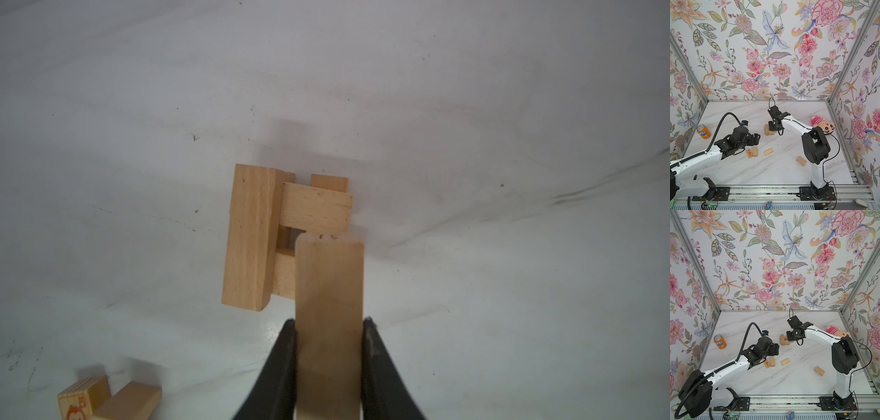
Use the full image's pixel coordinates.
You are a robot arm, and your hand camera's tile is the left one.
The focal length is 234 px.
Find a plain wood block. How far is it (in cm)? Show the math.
Location: (328, 284)
Endpoints: (295, 325), (362, 326)
Apparent size = √((362 - 295)² + (326 - 325)²) = 67 px
Real size ≈ 2.4 cm
Depth = focal length · real size / apparent size = 234 · 2.4 / 67 = 8.4 cm
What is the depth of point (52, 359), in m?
0.201
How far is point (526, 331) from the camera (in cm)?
15.4
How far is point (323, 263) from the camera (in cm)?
8.3
